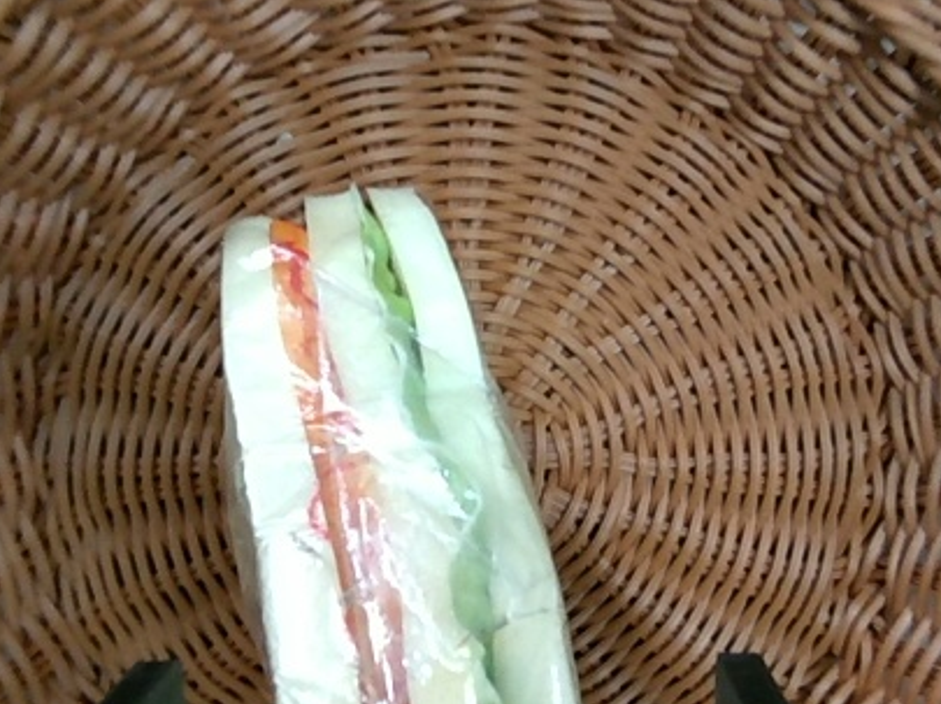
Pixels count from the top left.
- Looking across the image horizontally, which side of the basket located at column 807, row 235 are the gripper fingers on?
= left
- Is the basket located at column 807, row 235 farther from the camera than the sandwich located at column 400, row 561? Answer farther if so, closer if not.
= farther
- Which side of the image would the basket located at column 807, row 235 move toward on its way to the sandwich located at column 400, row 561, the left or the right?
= left
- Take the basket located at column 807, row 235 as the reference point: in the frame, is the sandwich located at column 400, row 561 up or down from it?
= down
